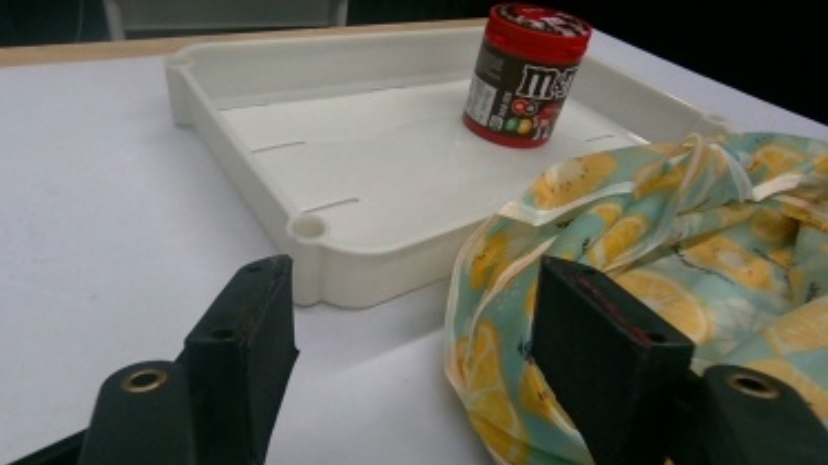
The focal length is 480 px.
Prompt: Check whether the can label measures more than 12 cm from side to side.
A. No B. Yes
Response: A

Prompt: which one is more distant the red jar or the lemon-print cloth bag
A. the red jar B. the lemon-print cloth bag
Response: A

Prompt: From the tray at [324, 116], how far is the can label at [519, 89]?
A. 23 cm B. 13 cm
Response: B

